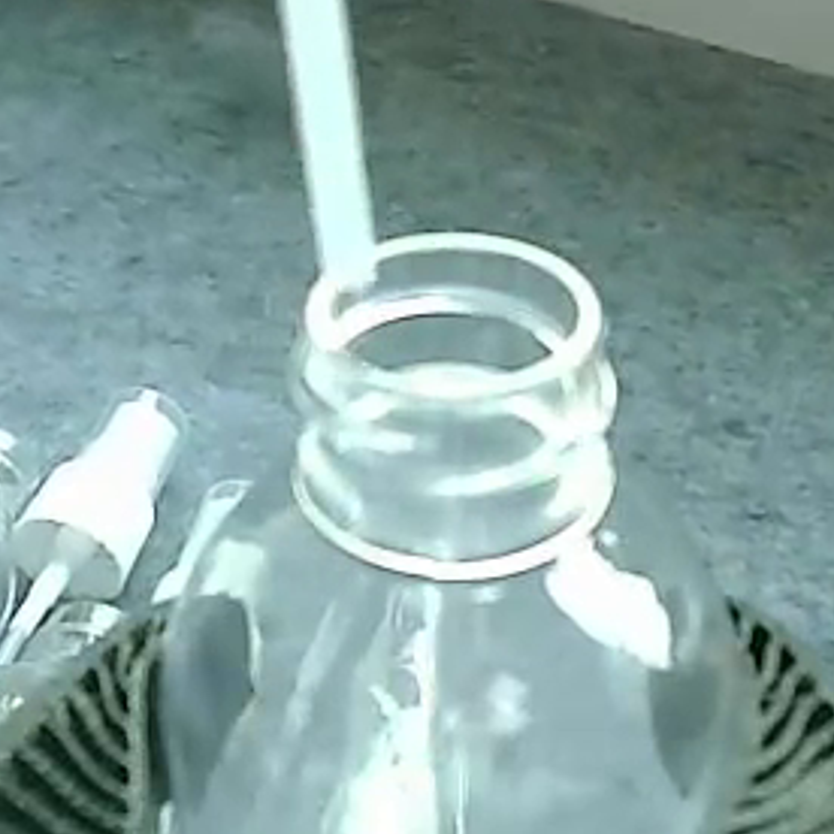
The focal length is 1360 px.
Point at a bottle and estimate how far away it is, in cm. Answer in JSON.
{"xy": [454, 702], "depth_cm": 10.1}
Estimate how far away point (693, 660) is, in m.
0.108
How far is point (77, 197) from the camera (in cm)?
36.9
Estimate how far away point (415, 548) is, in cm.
10.1
